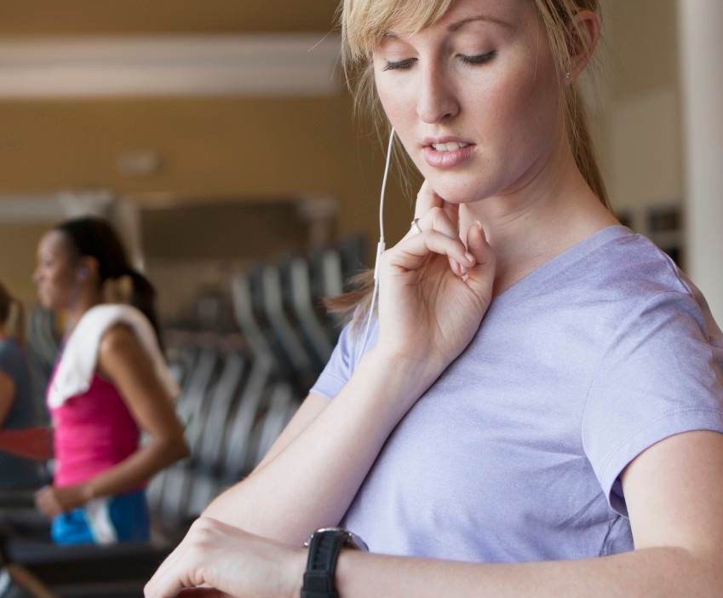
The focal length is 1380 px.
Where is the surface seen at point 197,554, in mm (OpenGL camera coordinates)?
(-96, -149, -807)

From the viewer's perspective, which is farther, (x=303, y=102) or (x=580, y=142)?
(x=303, y=102)

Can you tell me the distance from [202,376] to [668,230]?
562 centimetres

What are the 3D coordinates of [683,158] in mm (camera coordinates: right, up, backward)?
(2414, 1057, -10372)

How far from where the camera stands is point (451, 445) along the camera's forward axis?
0.84 metres

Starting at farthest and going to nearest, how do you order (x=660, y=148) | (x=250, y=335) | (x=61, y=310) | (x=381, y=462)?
1. (x=660, y=148)
2. (x=250, y=335)
3. (x=61, y=310)
4. (x=381, y=462)

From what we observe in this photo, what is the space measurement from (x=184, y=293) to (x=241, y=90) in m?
5.98

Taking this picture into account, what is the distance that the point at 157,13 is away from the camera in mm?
10901

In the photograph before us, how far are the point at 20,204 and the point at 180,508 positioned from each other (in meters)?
1.18

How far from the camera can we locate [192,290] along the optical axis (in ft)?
20.4

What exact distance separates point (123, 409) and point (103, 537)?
260 mm

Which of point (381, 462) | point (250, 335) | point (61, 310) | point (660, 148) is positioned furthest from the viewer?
point (660, 148)

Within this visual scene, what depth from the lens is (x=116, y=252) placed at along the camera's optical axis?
6.29 feet

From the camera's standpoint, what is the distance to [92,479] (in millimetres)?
1877

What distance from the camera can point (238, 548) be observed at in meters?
0.80

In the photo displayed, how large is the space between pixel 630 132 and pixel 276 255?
3.06 m

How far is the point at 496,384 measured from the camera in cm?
85

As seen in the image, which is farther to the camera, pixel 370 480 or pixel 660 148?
pixel 660 148

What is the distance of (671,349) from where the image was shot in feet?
2.54

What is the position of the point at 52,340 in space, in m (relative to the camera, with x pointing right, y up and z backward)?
(-0.41, -0.06, -1.84)

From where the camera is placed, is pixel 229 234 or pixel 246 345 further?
pixel 229 234

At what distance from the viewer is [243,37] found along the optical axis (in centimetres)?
1094

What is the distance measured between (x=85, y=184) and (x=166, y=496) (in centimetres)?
796
